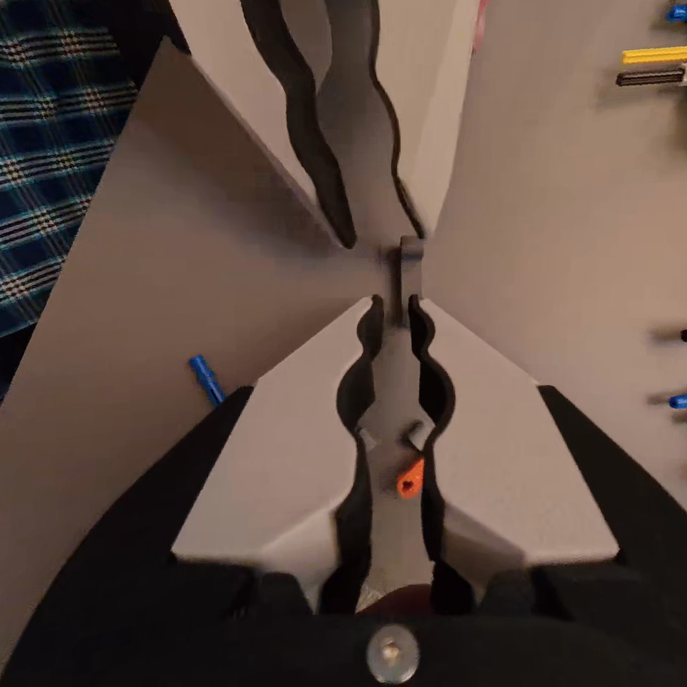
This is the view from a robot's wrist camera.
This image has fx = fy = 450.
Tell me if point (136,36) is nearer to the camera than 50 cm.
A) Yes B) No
A) Yes
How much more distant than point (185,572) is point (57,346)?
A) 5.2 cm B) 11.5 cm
B) 11.5 cm
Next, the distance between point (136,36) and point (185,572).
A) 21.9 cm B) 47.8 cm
A) 21.9 cm
